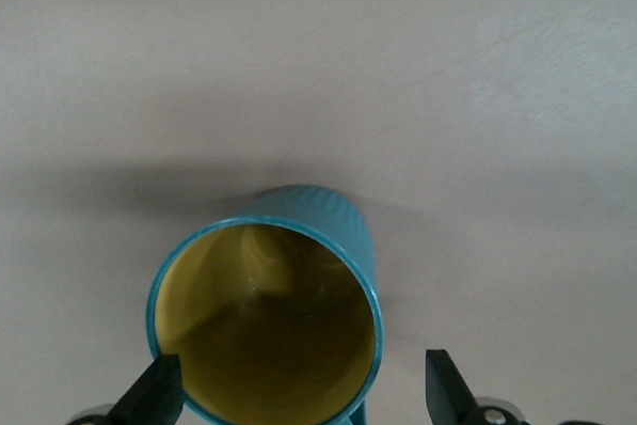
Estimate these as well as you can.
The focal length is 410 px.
**The cup: how far in front of the fingers, along the direction the hand points?
(A) 17.0 centimeters
(B) 10.0 centimeters
(C) 28.8 centimeters
(D) 5.9 centimeters**
D

**how much do i slide the jaws over and up or down so they're lined up on the cup
(A) 2.5 centimeters to the right, 0.2 centimeters up
(B) 2.5 centimeters to the left, 0.2 centimeters up**
B

